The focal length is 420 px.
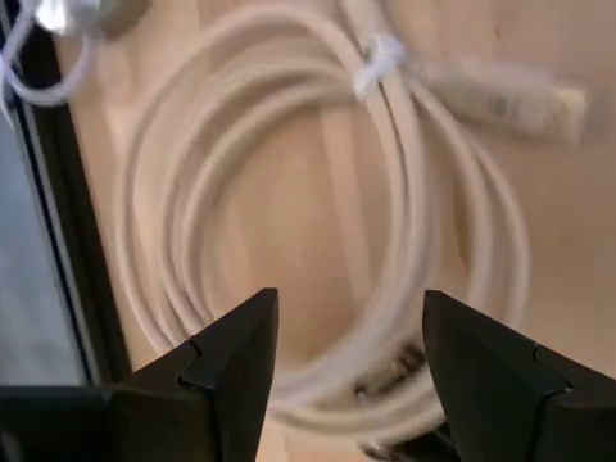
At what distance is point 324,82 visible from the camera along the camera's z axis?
15.4 cm

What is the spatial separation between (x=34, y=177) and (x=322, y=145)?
16.7 cm

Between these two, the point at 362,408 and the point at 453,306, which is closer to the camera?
the point at 453,306

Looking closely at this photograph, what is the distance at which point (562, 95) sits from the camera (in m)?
0.119

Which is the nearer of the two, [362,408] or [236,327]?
[236,327]

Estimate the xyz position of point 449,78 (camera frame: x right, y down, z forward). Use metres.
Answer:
(0.045, -0.049, 0.133)

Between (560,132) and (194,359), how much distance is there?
118 millimetres

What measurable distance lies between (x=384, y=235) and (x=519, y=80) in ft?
0.214

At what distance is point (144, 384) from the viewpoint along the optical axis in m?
0.059

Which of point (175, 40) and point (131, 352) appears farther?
point (131, 352)

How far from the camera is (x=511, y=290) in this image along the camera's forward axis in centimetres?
13.5

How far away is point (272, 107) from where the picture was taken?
0.163 meters

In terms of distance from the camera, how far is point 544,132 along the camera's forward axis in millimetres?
123

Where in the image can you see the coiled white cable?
[320, 207]

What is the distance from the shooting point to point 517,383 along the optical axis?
6.4cm

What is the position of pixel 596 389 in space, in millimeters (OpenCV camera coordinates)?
(41, 23, 59)

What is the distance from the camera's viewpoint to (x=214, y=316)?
19.8 cm

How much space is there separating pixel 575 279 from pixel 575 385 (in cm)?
7.9
